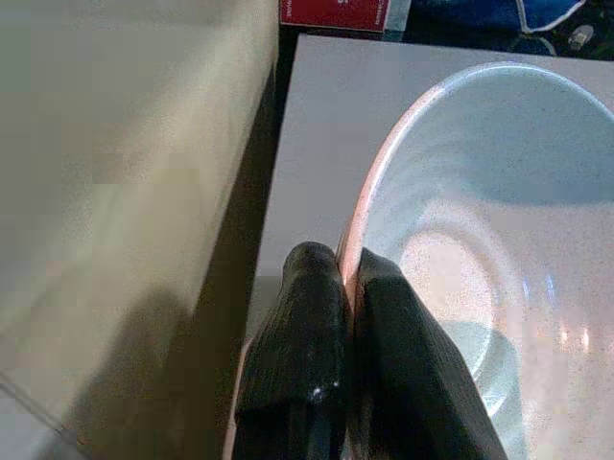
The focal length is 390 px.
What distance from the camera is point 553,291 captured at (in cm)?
15.5

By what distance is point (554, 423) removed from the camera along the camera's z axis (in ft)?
0.47

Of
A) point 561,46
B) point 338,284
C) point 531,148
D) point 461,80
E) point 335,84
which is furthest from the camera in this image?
point 561,46

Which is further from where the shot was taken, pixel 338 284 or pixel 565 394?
pixel 565 394

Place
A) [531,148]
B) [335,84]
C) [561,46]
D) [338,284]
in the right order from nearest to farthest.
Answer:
[338,284], [531,148], [335,84], [561,46]

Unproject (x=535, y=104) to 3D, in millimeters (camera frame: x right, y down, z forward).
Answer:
(70, -39, 121)

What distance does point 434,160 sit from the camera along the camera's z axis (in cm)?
12.8

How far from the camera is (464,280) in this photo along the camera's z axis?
14.9 cm

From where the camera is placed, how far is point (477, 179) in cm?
14.3

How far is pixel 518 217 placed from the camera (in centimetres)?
15.2

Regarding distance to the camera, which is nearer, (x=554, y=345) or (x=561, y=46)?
(x=554, y=345)

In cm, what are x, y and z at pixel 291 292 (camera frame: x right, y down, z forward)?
(-0.4, 1.1, 7.0)

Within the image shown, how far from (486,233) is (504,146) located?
36 mm

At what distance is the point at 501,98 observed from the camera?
11.5cm

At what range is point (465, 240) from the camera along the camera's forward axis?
0.15 m

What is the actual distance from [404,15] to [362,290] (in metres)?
0.60

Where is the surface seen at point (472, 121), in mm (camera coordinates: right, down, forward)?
(50, -34, 120)

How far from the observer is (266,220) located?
263 millimetres

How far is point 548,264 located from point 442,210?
5.1 centimetres

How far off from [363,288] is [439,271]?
0.08m

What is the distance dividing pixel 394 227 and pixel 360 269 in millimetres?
58

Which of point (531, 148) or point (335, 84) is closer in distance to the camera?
point (531, 148)

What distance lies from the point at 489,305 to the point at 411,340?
0.10 meters
